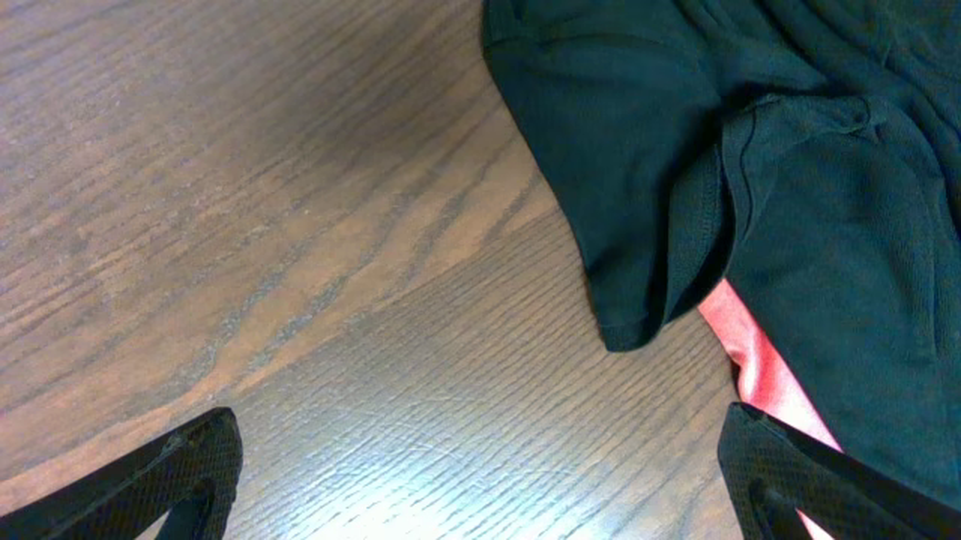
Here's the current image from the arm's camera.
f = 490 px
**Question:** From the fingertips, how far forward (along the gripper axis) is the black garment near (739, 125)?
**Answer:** 172 mm in the pointing direction.

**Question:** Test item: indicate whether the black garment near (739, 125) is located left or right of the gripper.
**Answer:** That's right.

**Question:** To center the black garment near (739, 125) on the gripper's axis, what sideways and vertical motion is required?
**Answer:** The gripper should go 127 mm right and 37 mm up.

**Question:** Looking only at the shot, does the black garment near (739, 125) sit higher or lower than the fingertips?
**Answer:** The black garment near (739, 125) is higher in the shot.

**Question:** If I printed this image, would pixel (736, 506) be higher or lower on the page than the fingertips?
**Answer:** In the image, pixel (736, 506) appears lower than the fingertips.

